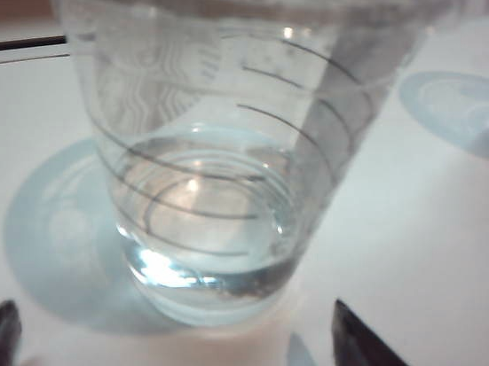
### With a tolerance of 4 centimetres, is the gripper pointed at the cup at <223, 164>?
Yes

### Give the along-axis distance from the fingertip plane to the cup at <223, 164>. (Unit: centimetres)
9.8 centimetres

